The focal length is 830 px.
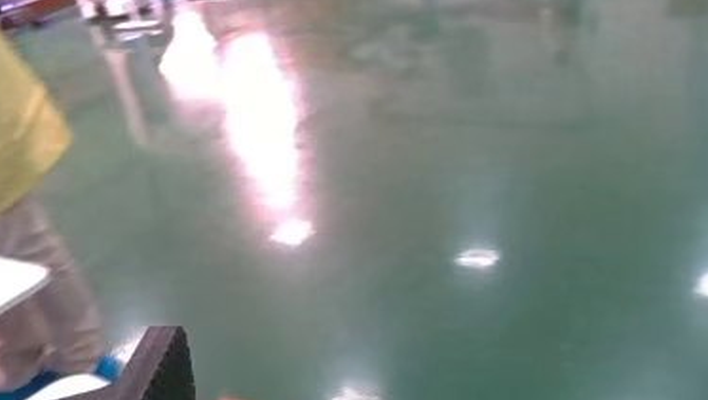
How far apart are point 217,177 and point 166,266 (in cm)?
67.5

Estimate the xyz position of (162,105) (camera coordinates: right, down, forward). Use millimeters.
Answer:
(-950, -460, 4273)

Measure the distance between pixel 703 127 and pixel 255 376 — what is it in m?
1.83

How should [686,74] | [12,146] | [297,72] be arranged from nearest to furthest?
[12,146] < [686,74] < [297,72]

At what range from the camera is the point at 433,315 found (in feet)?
7.06

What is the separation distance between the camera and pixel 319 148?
3.37 meters

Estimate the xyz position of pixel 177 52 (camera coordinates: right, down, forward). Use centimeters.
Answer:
(-105.1, -87.0, 516.9)

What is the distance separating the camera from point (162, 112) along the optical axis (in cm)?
414.6

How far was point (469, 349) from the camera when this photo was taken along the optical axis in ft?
6.55

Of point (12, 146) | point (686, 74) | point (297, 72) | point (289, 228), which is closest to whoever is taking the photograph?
point (12, 146)

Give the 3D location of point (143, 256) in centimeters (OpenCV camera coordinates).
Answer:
(-69.7, 19.5, 278.6)

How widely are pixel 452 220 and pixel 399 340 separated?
631 millimetres

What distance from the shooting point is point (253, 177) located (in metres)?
3.22

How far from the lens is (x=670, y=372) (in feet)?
5.84

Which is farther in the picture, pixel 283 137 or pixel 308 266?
pixel 283 137

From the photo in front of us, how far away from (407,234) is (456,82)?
1.38 metres

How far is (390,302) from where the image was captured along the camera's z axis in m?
2.25

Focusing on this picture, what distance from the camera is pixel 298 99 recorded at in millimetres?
3974

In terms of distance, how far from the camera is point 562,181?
2.73m

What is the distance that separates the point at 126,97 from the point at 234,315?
246.2 centimetres

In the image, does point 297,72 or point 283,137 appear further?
point 297,72

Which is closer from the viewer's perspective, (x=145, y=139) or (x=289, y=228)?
(x=289, y=228)

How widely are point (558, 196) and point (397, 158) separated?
2.337 feet
